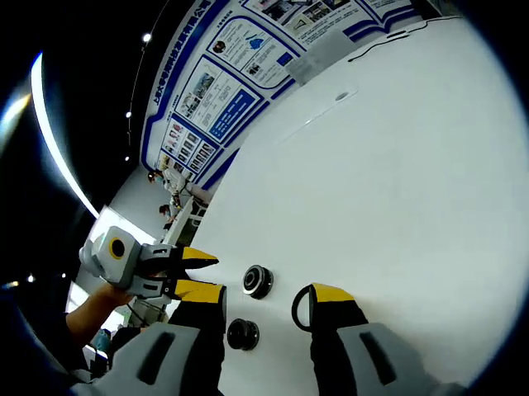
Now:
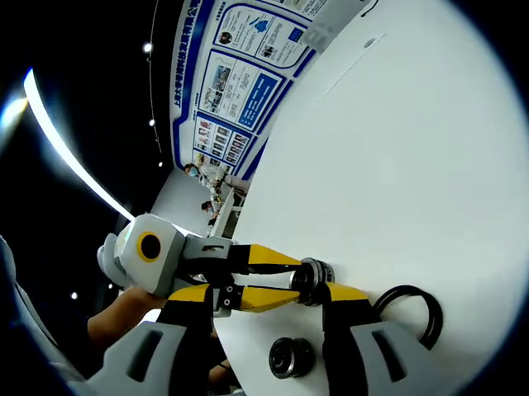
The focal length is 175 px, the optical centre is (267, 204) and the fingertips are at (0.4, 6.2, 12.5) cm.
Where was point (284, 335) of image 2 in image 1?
[239, 317]
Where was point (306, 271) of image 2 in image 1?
[255, 272]
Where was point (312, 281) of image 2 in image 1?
[257, 281]
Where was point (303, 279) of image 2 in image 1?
[253, 278]
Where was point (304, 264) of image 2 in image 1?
[253, 269]
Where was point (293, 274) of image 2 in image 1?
[246, 274]
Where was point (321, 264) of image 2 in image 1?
[265, 270]
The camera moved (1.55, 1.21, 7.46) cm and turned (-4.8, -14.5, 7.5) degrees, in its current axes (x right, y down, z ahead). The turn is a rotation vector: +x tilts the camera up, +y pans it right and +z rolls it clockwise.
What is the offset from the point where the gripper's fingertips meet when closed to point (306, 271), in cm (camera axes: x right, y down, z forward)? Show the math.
Same point in image 1: (255, 272)
Lens distortion: too large to triangulate
Estimated depth ≈ 13.3 cm
Right of the camera ≈ 3.1 cm
Down from the camera ≈ 5.5 cm
Offset = (right, down, depth) − fingertips = (3.1, 5.5, 13.3) − (0.4, 6.2, 12.5) = (2.7, -0.7, 0.8) cm
Between the fingers? maybe
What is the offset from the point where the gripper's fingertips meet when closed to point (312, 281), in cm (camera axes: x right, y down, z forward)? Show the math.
Same point in image 1: (257, 281)
Lens distortion: too large to triangulate
Estimated depth ≈ 12.3 cm
Right of the camera ≈ 3.5 cm
Down from the camera ≈ 6.0 cm
Offset = (right, down, depth) − fingertips = (3.5, 6.0, 12.3) − (0.4, 6.2, 12.5) = (3.1, -0.2, -0.2) cm
Between the fingers? maybe
